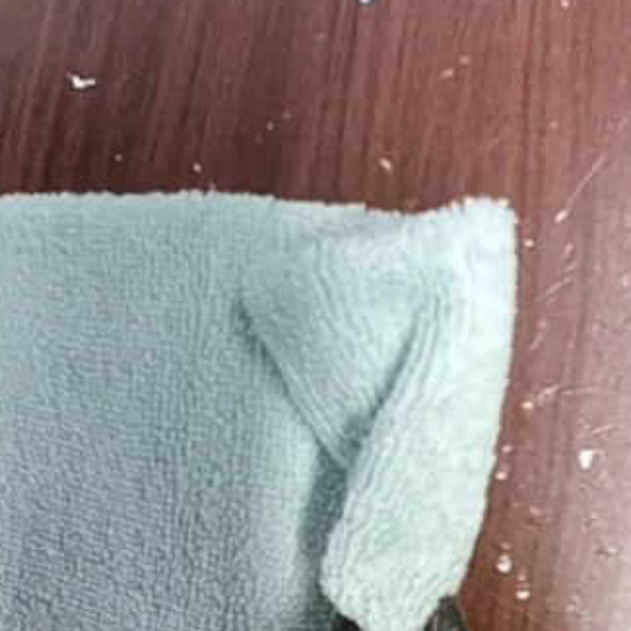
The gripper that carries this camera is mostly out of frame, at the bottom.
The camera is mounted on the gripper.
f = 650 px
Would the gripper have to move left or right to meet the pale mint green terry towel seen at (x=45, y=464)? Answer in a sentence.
The pale mint green terry towel seen at (x=45, y=464) lies to the gripper's left.
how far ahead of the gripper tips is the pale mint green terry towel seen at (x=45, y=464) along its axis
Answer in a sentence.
The fingertips would come level with the pale mint green terry towel seen at (x=45, y=464) after a forward move of 2 centimeters.
